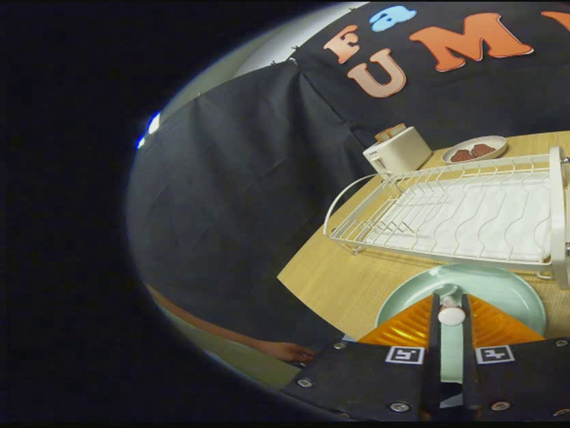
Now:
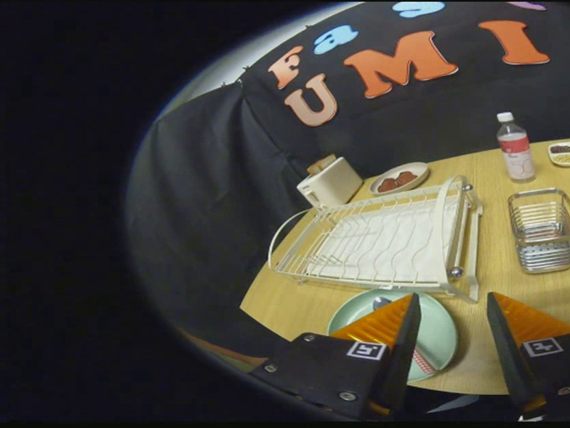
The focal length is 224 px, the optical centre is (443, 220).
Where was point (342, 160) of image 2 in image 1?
[412, 129]
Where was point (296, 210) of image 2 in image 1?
[359, 177]
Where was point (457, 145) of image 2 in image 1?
[537, 122]
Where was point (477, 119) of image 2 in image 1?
[553, 100]
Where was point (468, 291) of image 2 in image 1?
[565, 273]
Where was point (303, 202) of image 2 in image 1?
[365, 171]
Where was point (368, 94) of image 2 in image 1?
[439, 67]
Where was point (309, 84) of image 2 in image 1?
[373, 58]
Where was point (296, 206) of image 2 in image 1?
[357, 174]
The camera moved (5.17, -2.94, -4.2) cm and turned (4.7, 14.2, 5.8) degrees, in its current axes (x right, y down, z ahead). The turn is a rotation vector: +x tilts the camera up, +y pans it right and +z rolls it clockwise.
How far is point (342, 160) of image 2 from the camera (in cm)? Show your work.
Same point in image 1: (412, 129)
Lens distortion: too large to triangulate
Estimated depth ≈ 69.2 cm
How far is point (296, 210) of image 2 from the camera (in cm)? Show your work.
Same point in image 1: (359, 177)
Lens distortion: too large to triangulate
Estimated depth ≈ 99.5 cm
